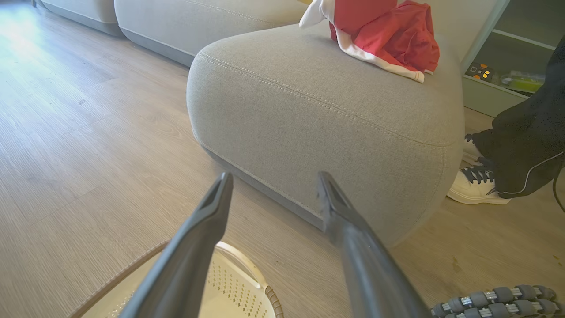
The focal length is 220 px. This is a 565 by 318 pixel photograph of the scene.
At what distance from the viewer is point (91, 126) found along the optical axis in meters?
0.739

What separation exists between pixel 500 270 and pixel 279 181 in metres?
0.636

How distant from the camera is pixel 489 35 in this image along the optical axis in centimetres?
110.4

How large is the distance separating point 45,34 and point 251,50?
1832 mm

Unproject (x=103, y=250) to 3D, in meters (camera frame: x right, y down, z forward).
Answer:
(-0.383, 0.212, 0.453)

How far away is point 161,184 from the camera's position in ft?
1.972

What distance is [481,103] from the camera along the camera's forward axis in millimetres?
1250

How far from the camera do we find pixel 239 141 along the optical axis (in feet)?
1.556

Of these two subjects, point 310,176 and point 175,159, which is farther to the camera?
point 175,159

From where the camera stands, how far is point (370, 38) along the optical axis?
402 mm

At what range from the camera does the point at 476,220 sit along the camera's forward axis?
651mm

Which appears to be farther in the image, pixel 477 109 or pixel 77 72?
pixel 477 109

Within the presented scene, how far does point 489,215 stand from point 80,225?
1.157 metres

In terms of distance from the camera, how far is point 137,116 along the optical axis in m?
0.817

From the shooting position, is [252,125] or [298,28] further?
[298,28]

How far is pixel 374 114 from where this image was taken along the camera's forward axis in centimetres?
32.5

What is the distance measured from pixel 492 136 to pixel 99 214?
122.9 centimetres

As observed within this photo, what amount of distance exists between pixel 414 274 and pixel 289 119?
469mm

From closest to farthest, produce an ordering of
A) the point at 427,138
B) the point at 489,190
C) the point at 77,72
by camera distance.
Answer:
the point at 427,138, the point at 489,190, the point at 77,72

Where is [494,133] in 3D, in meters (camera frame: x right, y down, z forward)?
(0.750, -0.068, 0.725)

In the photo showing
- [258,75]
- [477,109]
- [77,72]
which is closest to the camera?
[258,75]

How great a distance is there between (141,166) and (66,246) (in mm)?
259

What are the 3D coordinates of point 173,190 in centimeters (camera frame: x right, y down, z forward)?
(-29.6, 10.3, 59.5)
